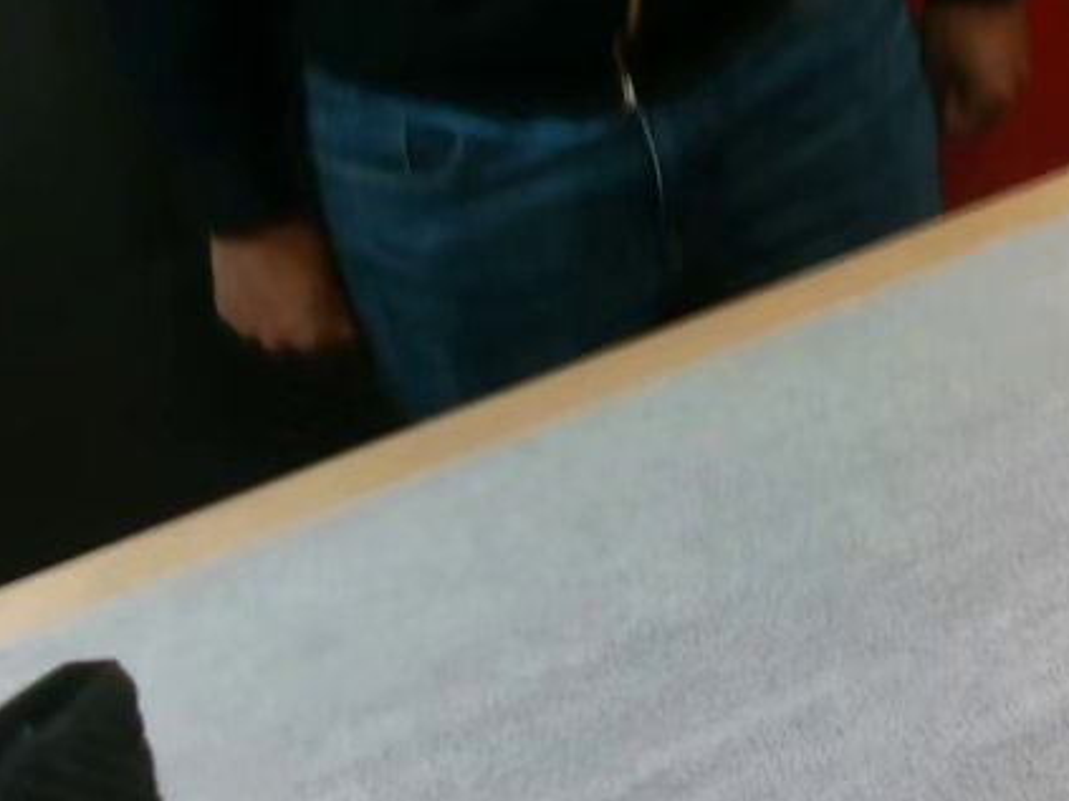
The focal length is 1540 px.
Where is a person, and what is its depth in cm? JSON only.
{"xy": [605, 59], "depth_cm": 84.5}
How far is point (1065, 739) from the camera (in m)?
0.562
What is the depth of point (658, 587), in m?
0.685
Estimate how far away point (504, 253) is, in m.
0.902
